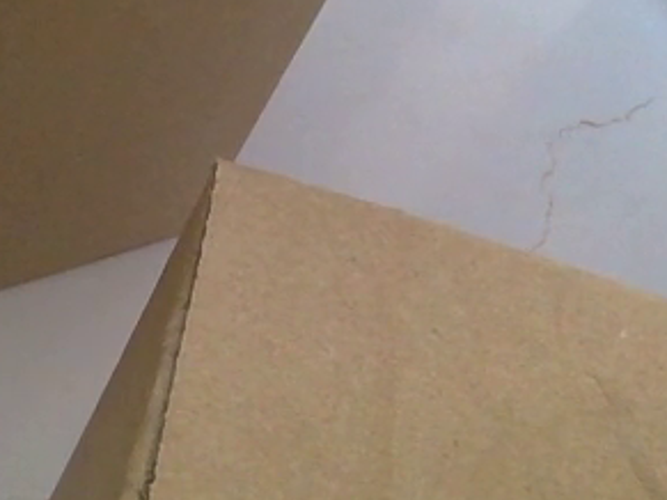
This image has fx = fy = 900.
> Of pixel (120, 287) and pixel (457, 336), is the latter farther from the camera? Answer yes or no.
No
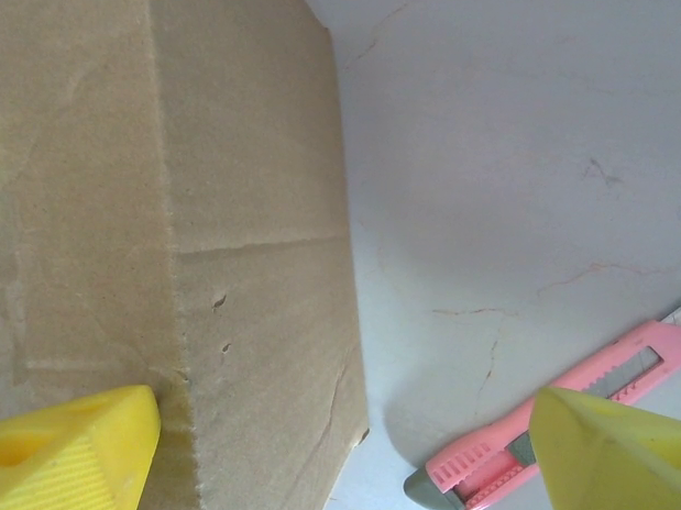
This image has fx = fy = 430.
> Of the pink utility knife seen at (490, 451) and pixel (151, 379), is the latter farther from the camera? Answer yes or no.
No
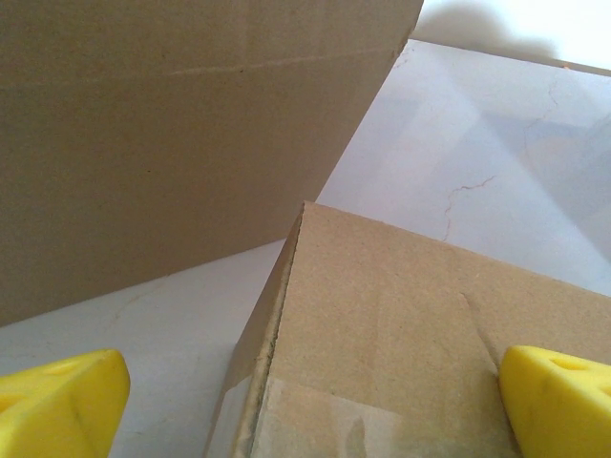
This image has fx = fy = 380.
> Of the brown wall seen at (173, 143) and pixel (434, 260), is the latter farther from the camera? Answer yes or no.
No
